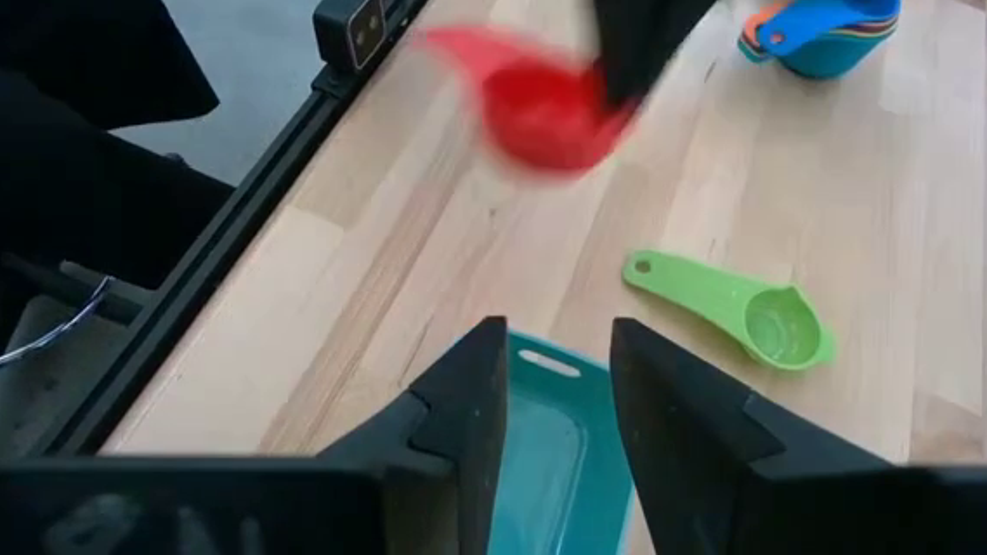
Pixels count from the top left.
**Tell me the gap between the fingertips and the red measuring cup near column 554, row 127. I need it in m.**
0.13 m

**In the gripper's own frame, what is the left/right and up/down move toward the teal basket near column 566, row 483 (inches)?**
right 1 in; down 7 in

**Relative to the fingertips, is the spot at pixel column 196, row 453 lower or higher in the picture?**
lower

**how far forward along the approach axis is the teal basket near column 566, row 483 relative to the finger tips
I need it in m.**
0.15 m

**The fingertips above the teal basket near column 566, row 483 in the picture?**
yes

